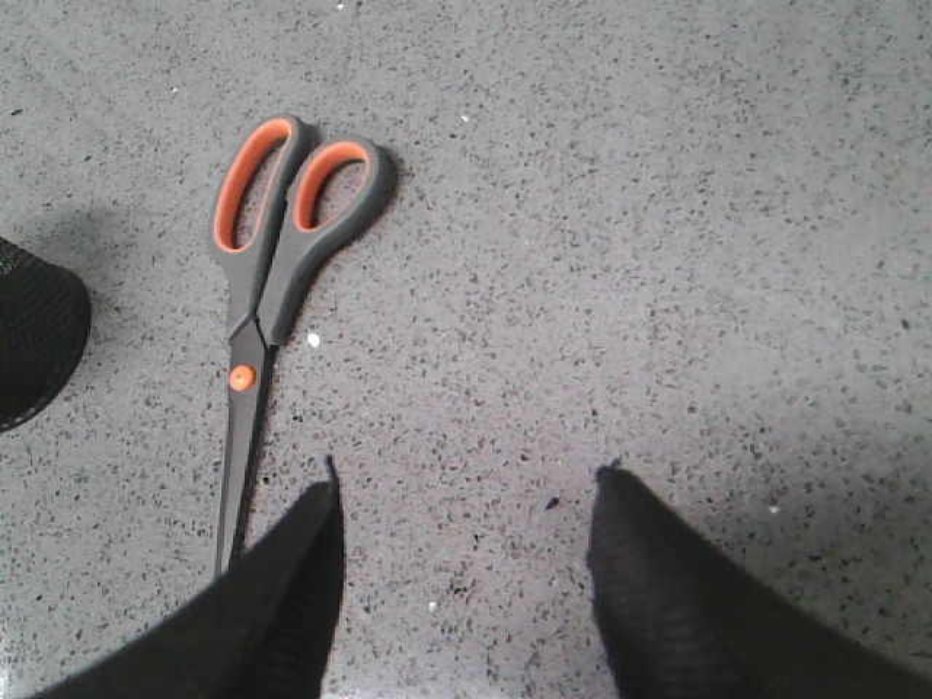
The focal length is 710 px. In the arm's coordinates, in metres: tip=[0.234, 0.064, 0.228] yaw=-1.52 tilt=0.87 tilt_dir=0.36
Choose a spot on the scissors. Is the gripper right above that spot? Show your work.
Scissors: pixel (273, 268)
Going straight down, the gripper lands at: (603, 594)
Gap right in the image ≈ -0.115 m
Gap up in the image ≈ 0.128 m
Image right, in the arm's axes = (cos(yaw), sin(yaw)) = (cos(-1.52), sin(-1.52)) = (0.051, -0.999)
Image up, in the arm's axes = (-sin(yaw), cos(yaw)) = (0.999, 0.051)
Move = gap right × image right + gap up × image up = -0.115 × (0.051, -0.999) + 0.128 × (0.999, 0.051) = (0.122, 0.121) m
New position = tip + move = (0.234, 0.064) + (0.122, 0.121) = (0.356, 0.185) m
Distance to move = √(0.122² + 0.121²) = 0.172 m
Lined up (within 0.02 m)? 0.172 ≥ 0.02, so no
